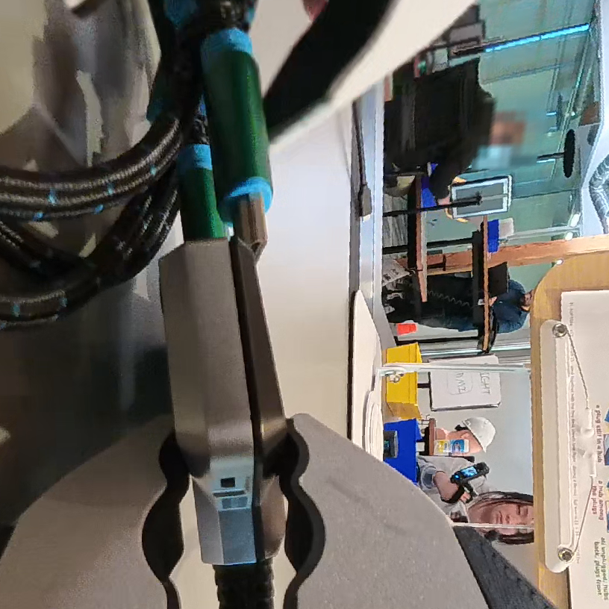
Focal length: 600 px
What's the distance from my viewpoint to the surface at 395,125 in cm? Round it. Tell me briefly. 431 cm, roughly.
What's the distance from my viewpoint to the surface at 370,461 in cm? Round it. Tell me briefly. 11 cm, roughly.
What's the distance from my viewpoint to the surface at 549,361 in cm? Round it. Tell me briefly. 55 cm, roughly.
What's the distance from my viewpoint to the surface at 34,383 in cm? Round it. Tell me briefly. 12 cm, roughly.
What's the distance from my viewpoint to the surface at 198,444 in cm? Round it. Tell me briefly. 9 cm, roughly.
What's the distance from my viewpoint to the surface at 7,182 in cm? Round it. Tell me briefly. 9 cm, roughly.
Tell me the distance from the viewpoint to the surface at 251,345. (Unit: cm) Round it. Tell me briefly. Close to 10 cm.
